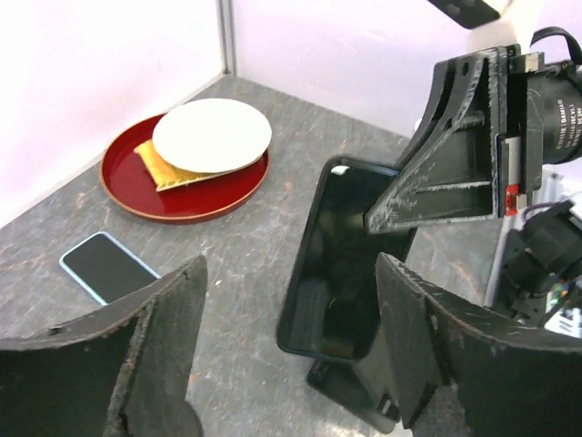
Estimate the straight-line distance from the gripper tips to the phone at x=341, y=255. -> 8.8 cm
